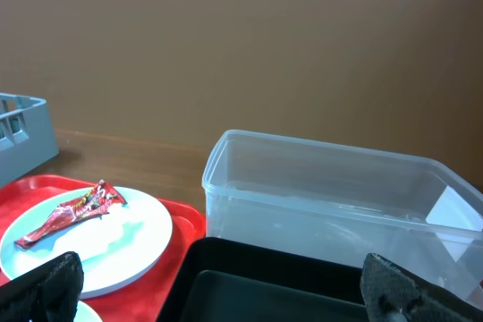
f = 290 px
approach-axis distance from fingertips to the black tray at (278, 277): 0.163 m.
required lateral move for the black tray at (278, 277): Right.
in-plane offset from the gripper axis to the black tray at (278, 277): Right 0.061 m / down 0.176 m.
